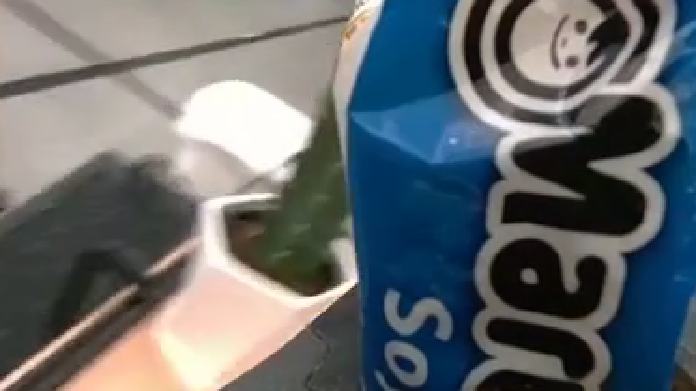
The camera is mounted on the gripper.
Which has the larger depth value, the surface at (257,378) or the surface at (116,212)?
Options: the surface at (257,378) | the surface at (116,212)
the surface at (116,212)
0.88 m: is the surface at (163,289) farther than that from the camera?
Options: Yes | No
No
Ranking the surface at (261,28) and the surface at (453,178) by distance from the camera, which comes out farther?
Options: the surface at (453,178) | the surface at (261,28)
the surface at (261,28)
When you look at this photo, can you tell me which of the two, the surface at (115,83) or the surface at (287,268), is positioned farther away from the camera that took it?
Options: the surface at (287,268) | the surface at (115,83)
the surface at (115,83)
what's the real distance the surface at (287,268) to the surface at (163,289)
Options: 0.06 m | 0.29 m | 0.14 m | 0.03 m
0.14 m
